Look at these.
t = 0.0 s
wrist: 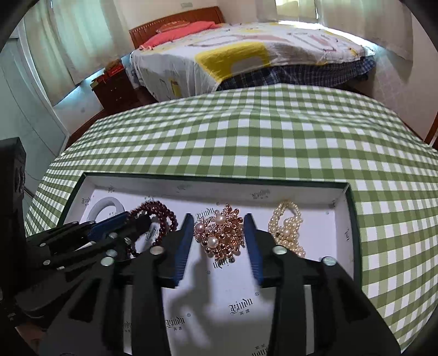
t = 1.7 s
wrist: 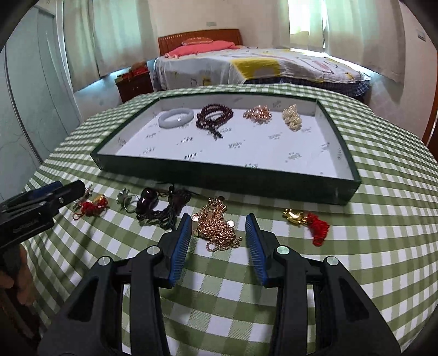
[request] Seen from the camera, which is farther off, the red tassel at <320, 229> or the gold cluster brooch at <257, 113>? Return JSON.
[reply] {"estimate": "gold cluster brooch"}
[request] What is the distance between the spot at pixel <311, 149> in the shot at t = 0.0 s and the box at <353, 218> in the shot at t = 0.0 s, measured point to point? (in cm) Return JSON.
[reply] {"estimate_cm": 11}
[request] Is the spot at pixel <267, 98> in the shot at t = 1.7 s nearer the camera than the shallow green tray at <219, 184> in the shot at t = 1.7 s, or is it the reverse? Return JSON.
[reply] {"estimate": "shallow green tray at <219, 184> in the shot at t = 1.7 s"}
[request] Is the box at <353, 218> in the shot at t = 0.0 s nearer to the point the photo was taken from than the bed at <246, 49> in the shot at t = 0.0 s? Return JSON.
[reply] {"estimate": true}
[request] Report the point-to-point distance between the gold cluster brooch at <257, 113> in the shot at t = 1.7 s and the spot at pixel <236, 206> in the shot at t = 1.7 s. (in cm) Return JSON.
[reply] {"estimate_cm": 17}
